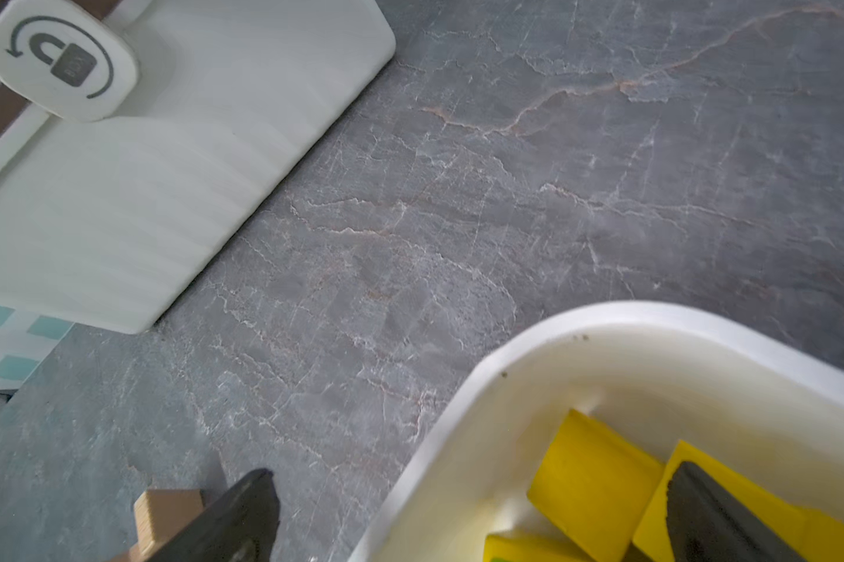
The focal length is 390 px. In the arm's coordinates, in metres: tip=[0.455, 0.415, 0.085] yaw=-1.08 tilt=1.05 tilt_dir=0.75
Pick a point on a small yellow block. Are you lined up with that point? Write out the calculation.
Small yellow block: pixel (598, 478)
Going straight down, the gripper lands at: (542, 508)
Gap right in the image ≈ 0.026 m
Gap up in the image ≈ 0.006 m
Image right, in the arm's axes = (cos(yaw), sin(yaw)) = (cos(-1.08), sin(-1.08)) = (0.471, -0.882)
Image up, in the arm's axes = (-sin(yaw), cos(yaw)) = (0.882, 0.471)
Move = gap right × image right + gap up × image up = 0.026 × (0.471, -0.882) + 0.006 × (0.882, 0.471) = (0.018, -0.020) m
New position = tip + move = (0.455, 0.415) + (0.018, -0.020) = (0.473, 0.395) m
Distance to move = √(0.018² + (-0.020)²) = 0.027 m
Lined up (within 0.02 m)? 0.027 ≥ 0.02, so no
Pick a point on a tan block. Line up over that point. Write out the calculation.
Tan block: pixel (165, 510)
Going straight down, the gripper lands at: (542, 508)
Gap right in the image ≈ -0.194 m
Gap up in the image ≈ -0.001 m
Image right, in the arm's axes = (cos(yaw), sin(yaw)) = (cos(-1.08), sin(-1.08)) = (0.471, -0.882)
Image up, in the arm's axes = (-sin(yaw), cos(yaw)) = (0.882, 0.471)
Move = gap right × image right + gap up × image up = -0.194 × (0.471, -0.882) + (-0.001) × (0.882, 0.471) = (-0.092, 0.171) m
New position = tip + move = (0.455, 0.415) + (-0.092, 0.171) = (0.363, 0.586) m
Distance to move = √((-0.092)² + 0.171²) = 0.194 m
Lined up before moving (within 0.02 m)? 0.194 ≥ 0.02, so no
